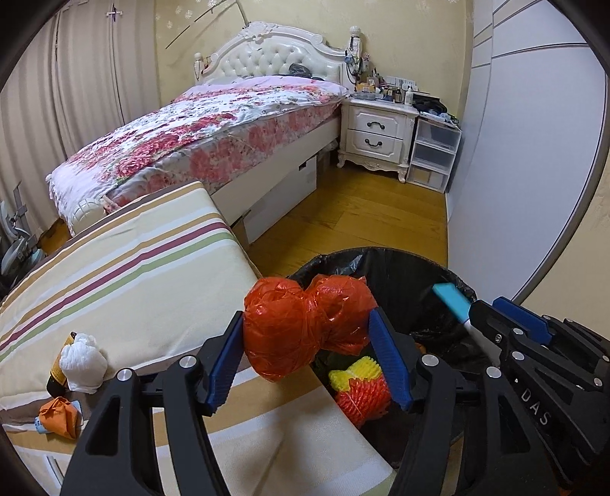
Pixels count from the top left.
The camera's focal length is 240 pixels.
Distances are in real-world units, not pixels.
distance from point (x=180, y=192) to point (x=220, y=277) is roughly 189 mm
The distance between the lens and point (x=336, y=291) is 107 mm.
Along the camera's viewing axis, point (x=323, y=75) is 1540 mm out.
The depth at point (x=180, y=192) is 292 mm.
The 3D distance between point (x=238, y=445) and point (x=323, y=75) comes to 2188 mm.
The 3D distance between point (x=336, y=291) and point (x=288, y=364) comes to 40 mm.
